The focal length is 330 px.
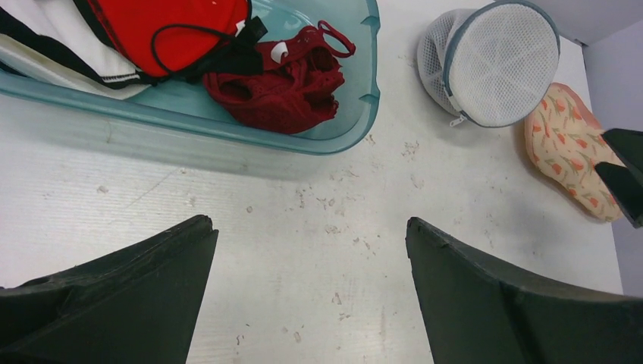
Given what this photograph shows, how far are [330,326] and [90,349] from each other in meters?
0.325

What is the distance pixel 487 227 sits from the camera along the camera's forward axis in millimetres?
503

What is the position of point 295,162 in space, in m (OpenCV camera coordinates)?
(-0.029, -0.027, 0.386)

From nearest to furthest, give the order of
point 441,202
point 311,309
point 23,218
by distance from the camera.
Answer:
point 23,218
point 311,309
point 441,202

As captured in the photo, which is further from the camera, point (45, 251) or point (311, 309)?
point (311, 309)

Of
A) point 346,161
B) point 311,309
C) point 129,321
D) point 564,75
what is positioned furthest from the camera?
point 564,75

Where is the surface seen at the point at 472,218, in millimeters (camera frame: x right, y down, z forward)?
(230, 48, 493)

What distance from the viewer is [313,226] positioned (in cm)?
38.0

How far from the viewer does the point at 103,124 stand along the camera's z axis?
308 mm

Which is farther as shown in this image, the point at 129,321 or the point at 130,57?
the point at 130,57

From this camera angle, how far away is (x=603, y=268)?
614 millimetres

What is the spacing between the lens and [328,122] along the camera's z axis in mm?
366

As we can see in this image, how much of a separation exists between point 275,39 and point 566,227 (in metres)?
0.596

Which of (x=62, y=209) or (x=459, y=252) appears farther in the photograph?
(x=62, y=209)

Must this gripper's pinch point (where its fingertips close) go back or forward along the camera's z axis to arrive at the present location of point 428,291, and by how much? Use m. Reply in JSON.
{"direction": "back", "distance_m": 0.032}

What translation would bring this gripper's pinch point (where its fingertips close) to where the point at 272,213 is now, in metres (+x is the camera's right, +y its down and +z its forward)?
(-0.047, 0.013, 0.213)

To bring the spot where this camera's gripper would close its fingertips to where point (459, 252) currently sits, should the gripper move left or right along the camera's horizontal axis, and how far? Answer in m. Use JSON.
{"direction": "right", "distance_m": 0.047}

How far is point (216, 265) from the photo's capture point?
328 millimetres

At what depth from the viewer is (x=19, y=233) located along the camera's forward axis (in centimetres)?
26.8

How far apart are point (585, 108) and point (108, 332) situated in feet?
2.780

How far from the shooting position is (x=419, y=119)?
0.486m

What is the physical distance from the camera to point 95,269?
8.4 centimetres

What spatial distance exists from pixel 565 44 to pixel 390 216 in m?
0.648

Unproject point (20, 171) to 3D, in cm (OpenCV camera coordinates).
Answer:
(-25.5, -1.2, 27.5)

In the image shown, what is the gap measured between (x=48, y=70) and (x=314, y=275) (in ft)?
0.982

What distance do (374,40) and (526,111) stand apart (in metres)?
0.242

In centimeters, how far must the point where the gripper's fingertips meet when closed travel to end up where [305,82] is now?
21.2
